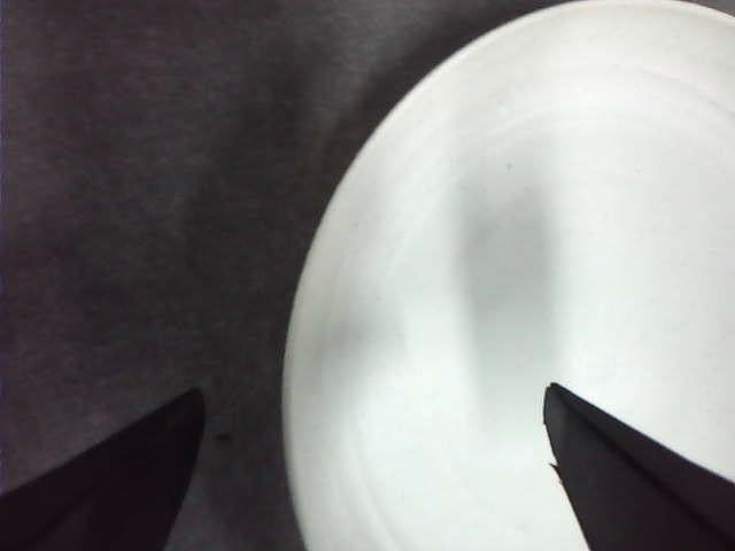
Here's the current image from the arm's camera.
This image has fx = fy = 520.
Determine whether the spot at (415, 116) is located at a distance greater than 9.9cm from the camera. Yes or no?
Yes.
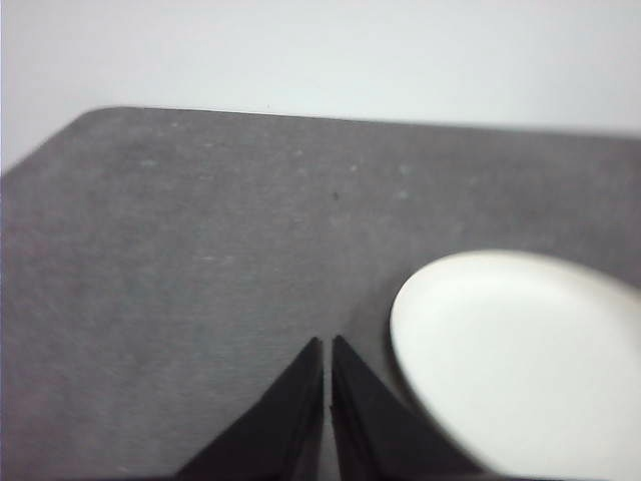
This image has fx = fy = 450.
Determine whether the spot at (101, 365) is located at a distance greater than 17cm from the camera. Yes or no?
Yes.
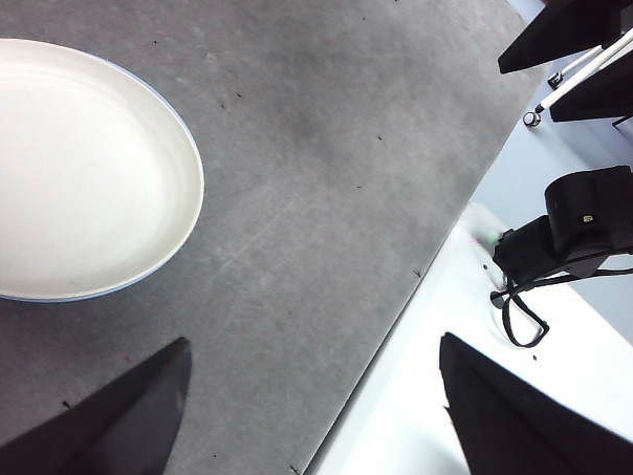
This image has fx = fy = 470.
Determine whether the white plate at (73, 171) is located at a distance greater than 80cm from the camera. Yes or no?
No.
